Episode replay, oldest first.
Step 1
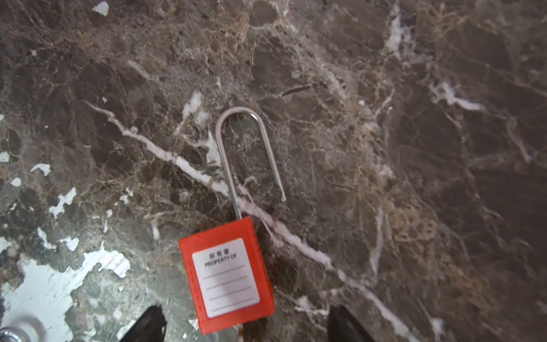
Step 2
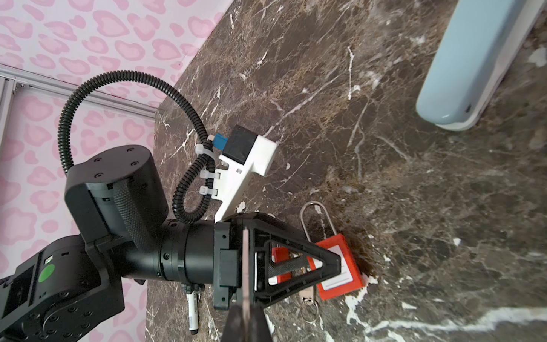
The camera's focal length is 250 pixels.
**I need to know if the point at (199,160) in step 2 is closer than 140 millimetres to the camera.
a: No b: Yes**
a

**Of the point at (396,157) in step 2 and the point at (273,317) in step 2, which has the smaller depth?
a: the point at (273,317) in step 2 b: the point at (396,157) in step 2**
b

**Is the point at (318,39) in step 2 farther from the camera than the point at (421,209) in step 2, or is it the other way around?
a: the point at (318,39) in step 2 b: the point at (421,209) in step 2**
a

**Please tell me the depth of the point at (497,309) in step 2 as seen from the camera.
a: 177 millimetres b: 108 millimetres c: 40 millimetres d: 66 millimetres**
a

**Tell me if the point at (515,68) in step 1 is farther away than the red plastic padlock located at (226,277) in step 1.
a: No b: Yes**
b

